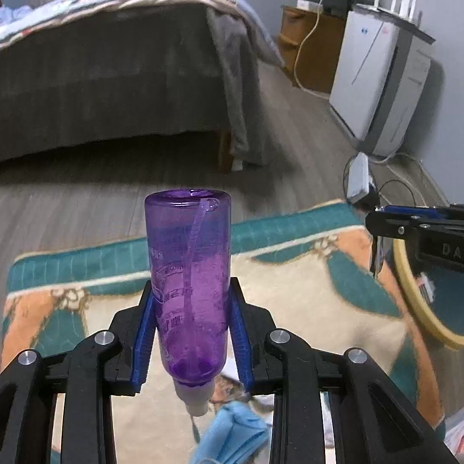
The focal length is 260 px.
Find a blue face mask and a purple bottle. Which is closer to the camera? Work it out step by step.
Blue face mask: pixel (237, 433), depth ≈ 17.0 cm
Purple bottle: pixel (187, 223), depth ≈ 9.5 cm
Depths: 9.5 < 17.0
Closer to the camera: purple bottle
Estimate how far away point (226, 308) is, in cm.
10.7
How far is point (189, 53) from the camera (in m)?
0.516
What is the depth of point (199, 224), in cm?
9.5
